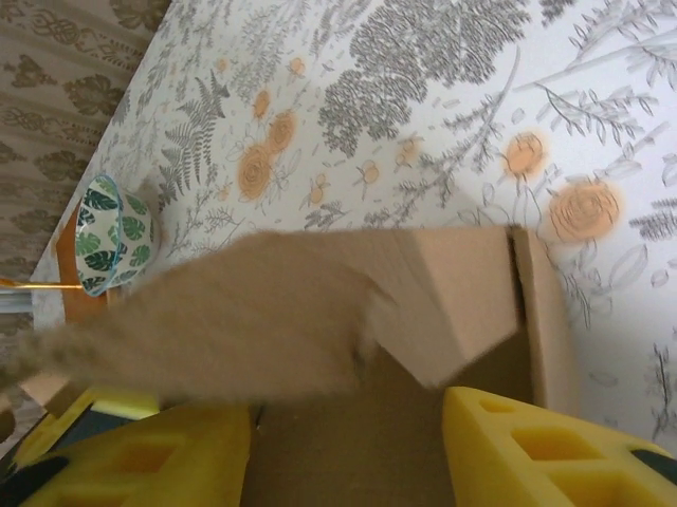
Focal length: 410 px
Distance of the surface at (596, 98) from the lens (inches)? about 7.2 in
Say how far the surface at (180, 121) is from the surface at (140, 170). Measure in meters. about 0.098 m
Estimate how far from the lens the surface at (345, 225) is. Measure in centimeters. about 27.3 cm
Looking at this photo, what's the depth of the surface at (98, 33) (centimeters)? about 47.2 cm
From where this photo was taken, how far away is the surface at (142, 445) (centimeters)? about 7.1 cm
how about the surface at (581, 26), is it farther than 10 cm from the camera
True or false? true
